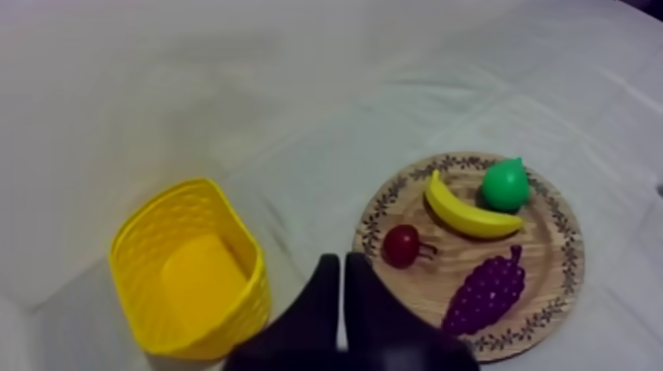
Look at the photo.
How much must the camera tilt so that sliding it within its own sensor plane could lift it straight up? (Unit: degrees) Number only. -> 49
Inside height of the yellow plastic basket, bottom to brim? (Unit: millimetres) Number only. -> 108
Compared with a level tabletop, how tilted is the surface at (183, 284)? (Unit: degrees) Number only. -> 2
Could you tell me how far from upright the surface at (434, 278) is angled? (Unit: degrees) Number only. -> 89
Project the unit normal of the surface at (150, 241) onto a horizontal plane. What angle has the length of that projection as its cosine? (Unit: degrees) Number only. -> 6
